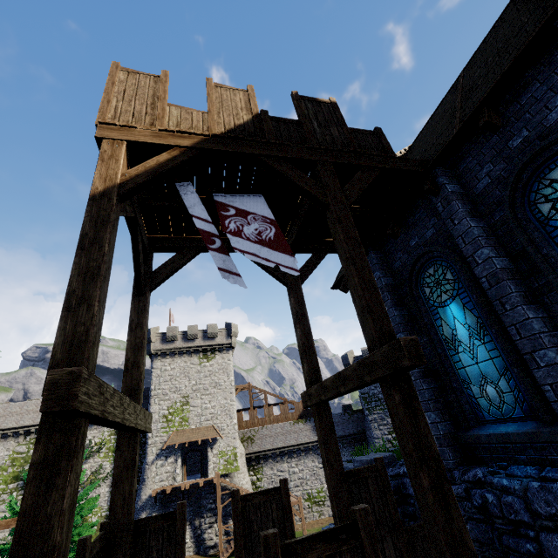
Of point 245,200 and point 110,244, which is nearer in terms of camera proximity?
point 110,244

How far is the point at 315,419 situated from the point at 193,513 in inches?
1262

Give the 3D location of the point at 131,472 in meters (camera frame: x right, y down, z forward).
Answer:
(-2.53, 3.32, 4.77)

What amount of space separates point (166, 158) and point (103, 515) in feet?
129

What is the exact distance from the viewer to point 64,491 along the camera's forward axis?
2406 mm

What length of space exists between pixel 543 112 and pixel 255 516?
8.61 m

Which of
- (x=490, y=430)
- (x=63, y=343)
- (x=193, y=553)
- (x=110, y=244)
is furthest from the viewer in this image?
(x=193, y=553)

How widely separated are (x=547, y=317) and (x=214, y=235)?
5.85m

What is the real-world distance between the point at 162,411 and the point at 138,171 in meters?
34.2

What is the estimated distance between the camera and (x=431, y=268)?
709cm

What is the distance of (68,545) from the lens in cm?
239

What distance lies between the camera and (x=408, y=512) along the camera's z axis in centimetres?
680

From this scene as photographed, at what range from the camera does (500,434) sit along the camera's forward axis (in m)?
5.30

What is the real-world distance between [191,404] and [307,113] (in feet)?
112

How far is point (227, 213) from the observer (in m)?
5.47

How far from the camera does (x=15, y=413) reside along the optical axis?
3091 cm

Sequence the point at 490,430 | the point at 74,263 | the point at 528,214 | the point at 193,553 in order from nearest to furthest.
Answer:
the point at 74,263
the point at 528,214
the point at 490,430
the point at 193,553

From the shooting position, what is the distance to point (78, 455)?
263 centimetres

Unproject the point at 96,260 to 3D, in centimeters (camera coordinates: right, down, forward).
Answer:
(-230, -24, 351)

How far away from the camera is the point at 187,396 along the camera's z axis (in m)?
33.4

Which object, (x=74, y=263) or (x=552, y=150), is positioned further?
(x=552, y=150)

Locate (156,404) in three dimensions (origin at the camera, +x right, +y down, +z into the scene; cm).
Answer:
(-1416, 1456, 3225)

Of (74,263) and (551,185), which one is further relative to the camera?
(551,185)
